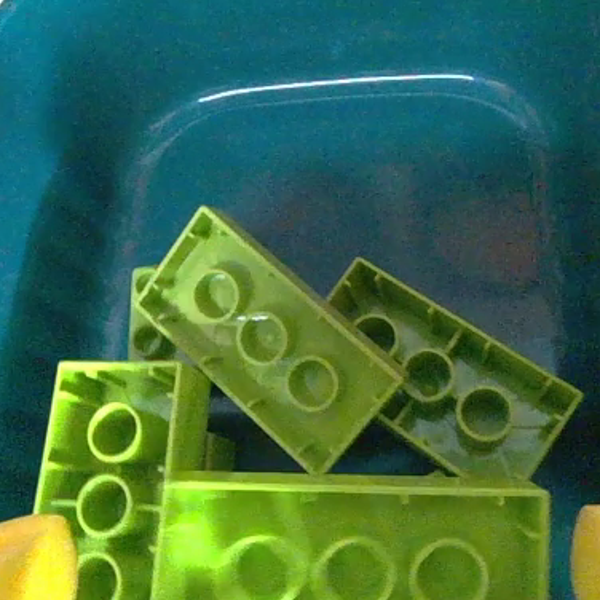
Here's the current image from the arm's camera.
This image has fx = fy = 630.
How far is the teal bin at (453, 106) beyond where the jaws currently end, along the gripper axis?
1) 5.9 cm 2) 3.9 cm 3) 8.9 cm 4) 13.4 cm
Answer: 4)
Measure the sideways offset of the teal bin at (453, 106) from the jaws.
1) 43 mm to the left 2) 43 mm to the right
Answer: 2)
